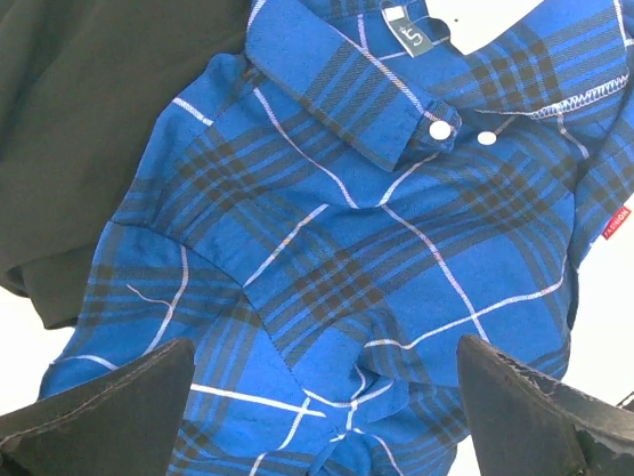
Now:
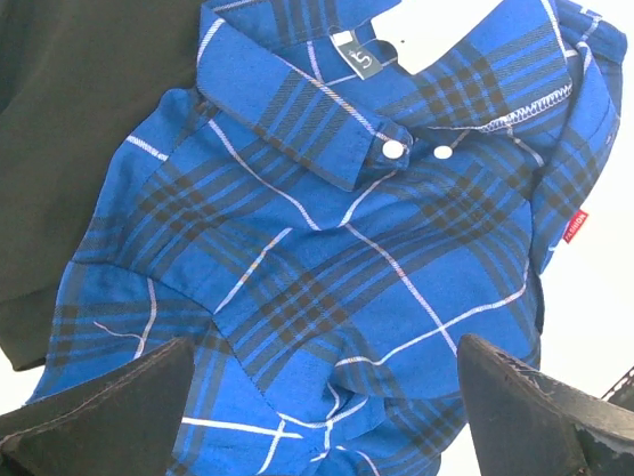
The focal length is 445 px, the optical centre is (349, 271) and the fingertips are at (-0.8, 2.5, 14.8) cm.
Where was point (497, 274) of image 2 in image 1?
[536, 265]
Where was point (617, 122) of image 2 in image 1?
out of view
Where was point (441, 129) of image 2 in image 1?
[489, 113]
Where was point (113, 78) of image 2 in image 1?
[162, 37]
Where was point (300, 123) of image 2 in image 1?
[348, 96]
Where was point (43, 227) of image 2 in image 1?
[84, 185]
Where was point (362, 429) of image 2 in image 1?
[384, 413]
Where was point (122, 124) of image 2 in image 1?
[168, 86]
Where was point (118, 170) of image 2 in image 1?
[162, 132]
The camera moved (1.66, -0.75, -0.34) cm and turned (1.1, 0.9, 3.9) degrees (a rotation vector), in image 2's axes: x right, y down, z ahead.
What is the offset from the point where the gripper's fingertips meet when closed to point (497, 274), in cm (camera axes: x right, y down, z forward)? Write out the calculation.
In image 1: (536, 265)
Lens distortion: small
Without the rotation = (536, 265) rotated by (-1.1, -0.9, -3.9) degrees = (527, 261)
Shift in x = 527 - 497 = 30 px
Pixels from centre = 527 - 349 = 178 px
Depth = (focal length * move right - pixels from centre * move ahead) / shift = (445 * 1.66 - 178 * (-0.34)) / 30 = (738.7 - (-60.52)) / 30 = 799.22 / 30 = 26.6 cm
Right of the camera = (x - centre x) * depth / focal length = (497 - 349) * 26.6 / 445 = 8.8 cm
Down from the camera = (y - centre y) * depth / focal length = (274 - 271) * 26.6 / 445 = 0.2 cm
Offset = (right, down, depth) - fingertips = (8.8, 0.2, 26.6) - (-0.8, 2.5, 14.8) = (9.6, -2.3, 11.8) cm
Between the fingers? no
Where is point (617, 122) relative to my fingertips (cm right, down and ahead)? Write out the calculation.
In image 1: out of view, so can't triangulate
Estimated depth: about 27.7 cm
Right of the camera: about 17.0 cm
Down from the camera: about -9.4 cm
Offset = (right, down, depth) - fingertips = (17.0, -9.4, 27.7) - (-0.8, 2.5, 14.8) = (17.8, -11.9, 12.9) cm
Between the fingers? no
